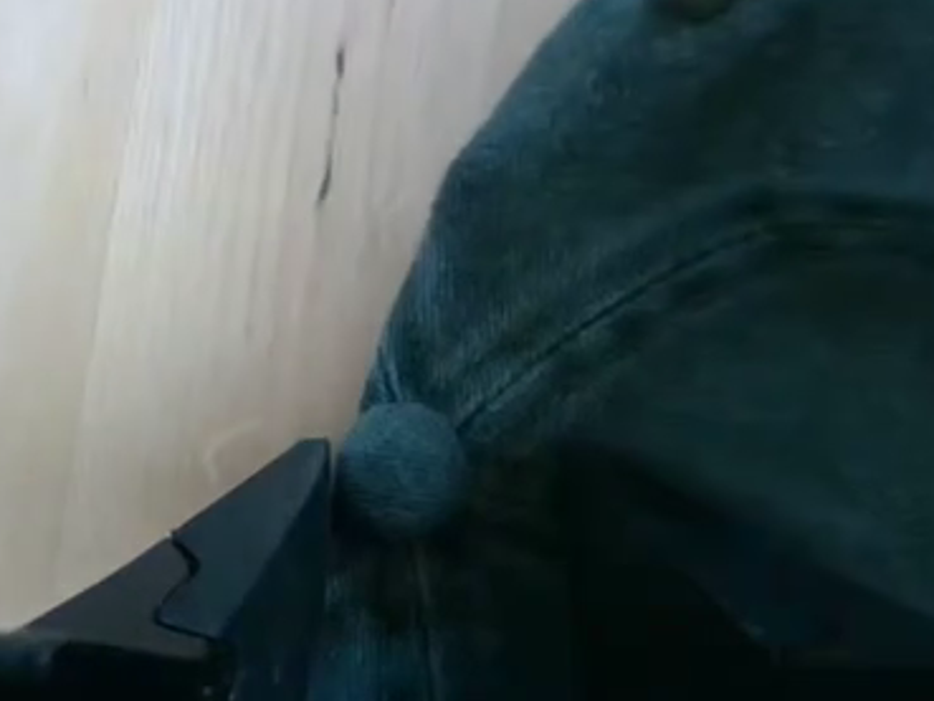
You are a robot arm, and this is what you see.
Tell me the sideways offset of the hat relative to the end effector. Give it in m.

Right: 0.036 m

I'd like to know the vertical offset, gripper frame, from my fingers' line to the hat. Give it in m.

Up: 0.022 m

